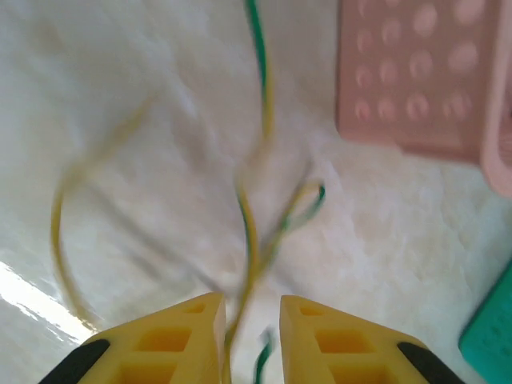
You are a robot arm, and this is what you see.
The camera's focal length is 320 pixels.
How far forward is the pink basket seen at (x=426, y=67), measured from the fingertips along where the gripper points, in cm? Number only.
4.9
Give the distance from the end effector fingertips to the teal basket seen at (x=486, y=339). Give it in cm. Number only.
25.1
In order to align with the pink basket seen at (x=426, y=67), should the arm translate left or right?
right
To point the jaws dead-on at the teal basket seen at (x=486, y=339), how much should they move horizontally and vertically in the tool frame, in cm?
18.3 right, 13.7 down
